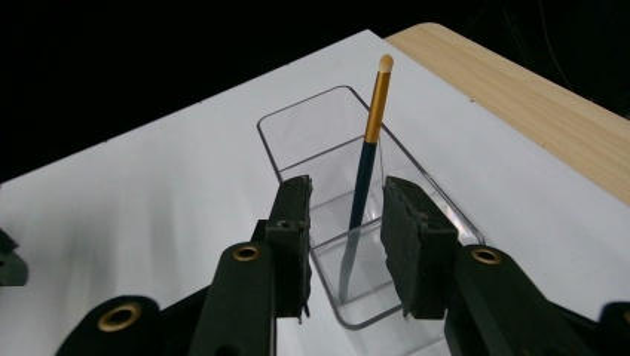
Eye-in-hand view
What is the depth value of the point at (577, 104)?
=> 12.4 inches
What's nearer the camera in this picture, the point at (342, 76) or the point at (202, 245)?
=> the point at (202, 245)
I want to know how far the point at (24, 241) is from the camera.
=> 12.7 inches
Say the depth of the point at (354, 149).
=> 7.0 inches
